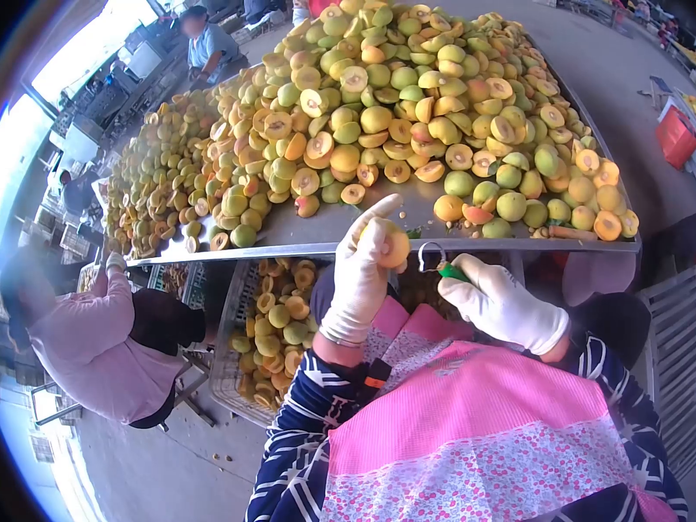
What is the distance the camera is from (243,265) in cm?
82.6

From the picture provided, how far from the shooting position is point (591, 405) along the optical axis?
0.147 metres

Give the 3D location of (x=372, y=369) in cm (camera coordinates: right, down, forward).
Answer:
(3.2, 15.2, 35.2)

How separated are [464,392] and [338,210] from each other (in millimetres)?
486

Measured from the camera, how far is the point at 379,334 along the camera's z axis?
18.16 inches

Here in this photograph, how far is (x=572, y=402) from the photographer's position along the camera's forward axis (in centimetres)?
16.1

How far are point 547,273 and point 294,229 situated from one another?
866mm

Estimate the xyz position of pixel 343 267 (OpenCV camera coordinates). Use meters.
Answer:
(-0.005, 0.008, 0.326)

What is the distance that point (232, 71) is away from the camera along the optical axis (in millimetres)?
1549

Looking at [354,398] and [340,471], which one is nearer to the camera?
[340,471]

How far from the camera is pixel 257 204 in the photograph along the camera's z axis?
0.656 meters

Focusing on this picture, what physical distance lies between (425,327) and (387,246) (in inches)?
9.96

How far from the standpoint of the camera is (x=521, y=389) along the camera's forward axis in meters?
0.202

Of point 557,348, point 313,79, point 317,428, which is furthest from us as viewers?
point 313,79

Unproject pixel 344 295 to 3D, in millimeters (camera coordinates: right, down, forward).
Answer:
(-4, 42, 321)

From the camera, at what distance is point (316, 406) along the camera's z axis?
0.316m

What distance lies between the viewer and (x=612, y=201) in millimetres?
327

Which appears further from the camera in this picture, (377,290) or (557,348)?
(377,290)

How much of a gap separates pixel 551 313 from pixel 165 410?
1110mm

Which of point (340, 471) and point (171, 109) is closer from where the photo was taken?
point (340, 471)

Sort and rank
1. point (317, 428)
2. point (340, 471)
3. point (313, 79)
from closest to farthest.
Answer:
1. point (340, 471)
2. point (317, 428)
3. point (313, 79)

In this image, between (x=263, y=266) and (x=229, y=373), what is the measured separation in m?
0.389

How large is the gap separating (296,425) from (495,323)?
0.281 m
